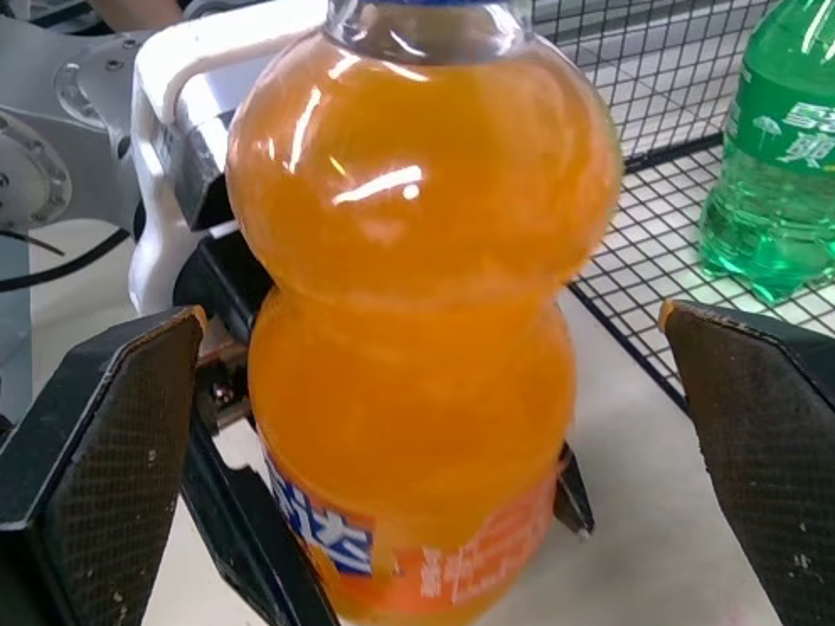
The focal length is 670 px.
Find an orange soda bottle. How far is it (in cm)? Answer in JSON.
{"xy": [426, 165], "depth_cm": 7.9}
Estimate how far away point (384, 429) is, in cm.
10.3
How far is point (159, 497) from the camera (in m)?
0.081
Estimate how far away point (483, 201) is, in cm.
8.0
